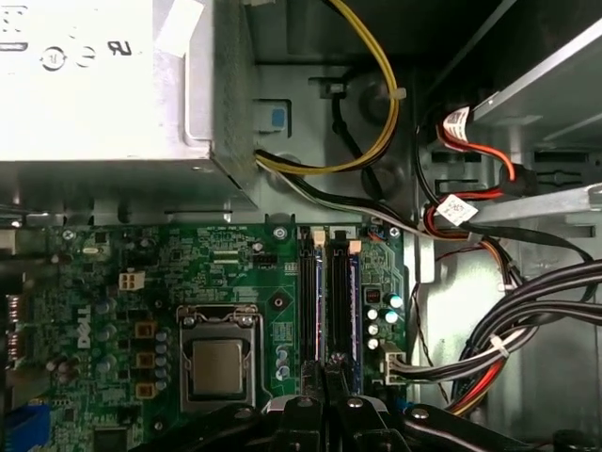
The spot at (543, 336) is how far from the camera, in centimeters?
26 cm
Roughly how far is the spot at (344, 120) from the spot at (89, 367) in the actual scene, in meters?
0.23 m
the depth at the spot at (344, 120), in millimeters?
252 mm
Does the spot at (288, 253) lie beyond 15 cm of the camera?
yep
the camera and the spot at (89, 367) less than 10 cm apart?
nope
